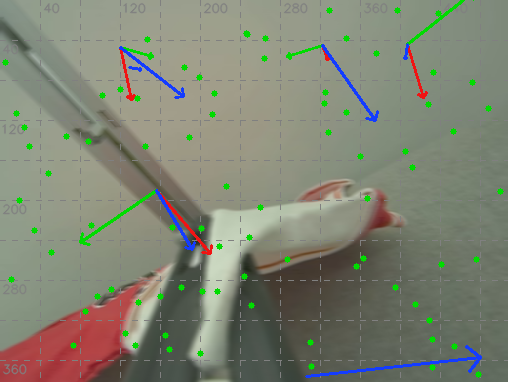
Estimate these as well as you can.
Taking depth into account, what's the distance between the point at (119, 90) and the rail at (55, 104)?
10.6cm
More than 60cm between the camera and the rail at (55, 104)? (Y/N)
N
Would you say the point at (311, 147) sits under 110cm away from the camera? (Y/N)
Y
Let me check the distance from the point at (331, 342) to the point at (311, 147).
42.2cm
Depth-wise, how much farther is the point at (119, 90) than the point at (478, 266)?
28.3cm
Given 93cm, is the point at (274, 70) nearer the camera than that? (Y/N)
Y
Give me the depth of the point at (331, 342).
19.7cm
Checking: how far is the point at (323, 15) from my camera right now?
46.2cm
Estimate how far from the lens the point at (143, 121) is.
51.2cm
